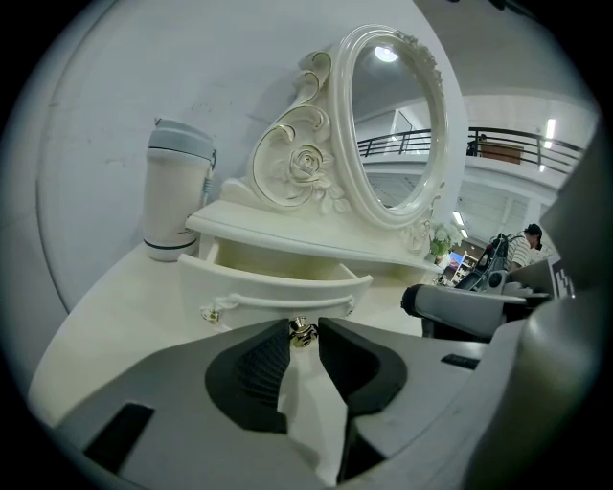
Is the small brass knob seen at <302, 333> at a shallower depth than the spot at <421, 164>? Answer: Yes.
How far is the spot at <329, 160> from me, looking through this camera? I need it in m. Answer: About 0.247m.
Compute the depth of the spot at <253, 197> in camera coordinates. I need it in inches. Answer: About 8.7in.
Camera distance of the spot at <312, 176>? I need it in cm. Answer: About 23.0cm.
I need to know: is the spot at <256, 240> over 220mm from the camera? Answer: No.
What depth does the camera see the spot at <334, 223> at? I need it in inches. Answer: About 12.2in.
